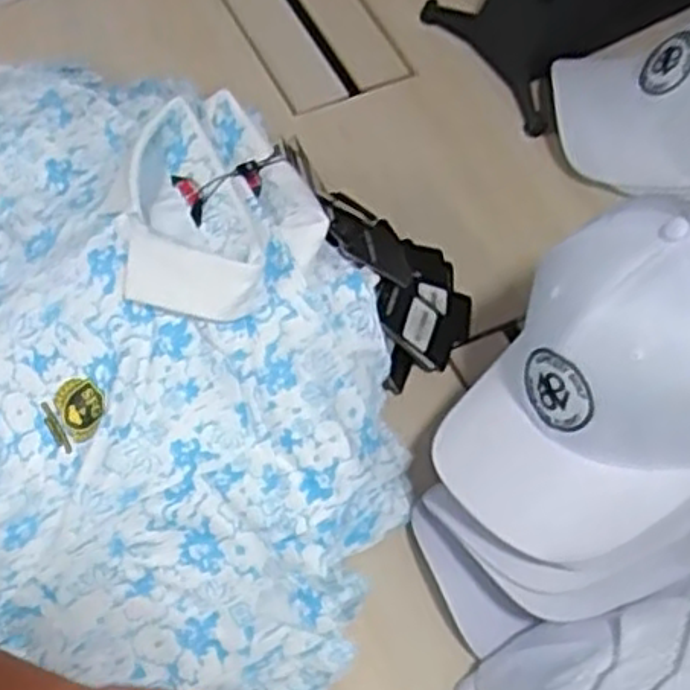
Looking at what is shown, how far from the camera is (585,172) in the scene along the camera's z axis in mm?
975

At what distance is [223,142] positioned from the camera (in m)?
0.696

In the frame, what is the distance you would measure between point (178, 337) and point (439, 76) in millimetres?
514

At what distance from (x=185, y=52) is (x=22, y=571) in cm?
66.8

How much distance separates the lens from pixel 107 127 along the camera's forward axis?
767 millimetres

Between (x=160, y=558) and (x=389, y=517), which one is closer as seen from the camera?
(x=160, y=558)

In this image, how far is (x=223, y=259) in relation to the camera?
2.036 ft

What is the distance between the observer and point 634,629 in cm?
60.8

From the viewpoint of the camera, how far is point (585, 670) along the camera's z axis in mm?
601

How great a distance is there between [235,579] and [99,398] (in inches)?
6.75

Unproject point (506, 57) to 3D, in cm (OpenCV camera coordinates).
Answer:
(15.9, -28.9, 100.7)

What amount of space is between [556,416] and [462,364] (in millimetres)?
242

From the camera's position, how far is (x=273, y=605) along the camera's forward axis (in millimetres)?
615

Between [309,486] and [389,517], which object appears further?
[389,517]

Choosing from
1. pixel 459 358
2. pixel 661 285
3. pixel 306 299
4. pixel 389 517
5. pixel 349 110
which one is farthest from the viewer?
pixel 349 110

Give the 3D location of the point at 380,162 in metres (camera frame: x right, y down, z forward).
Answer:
(0.031, -0.185, 0.980)

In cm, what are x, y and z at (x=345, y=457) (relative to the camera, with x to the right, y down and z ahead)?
(-0.1, 8.4, 66.1)

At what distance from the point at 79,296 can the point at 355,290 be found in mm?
201

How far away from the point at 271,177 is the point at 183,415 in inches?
7.49

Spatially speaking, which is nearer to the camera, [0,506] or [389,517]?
[0,506]

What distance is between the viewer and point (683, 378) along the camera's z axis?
0.571 metres

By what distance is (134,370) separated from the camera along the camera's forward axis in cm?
65.1

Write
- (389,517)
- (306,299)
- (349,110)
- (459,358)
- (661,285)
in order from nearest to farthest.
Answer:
(661,285) < (306,299) < (389,517) < (459,358) < (349,110)
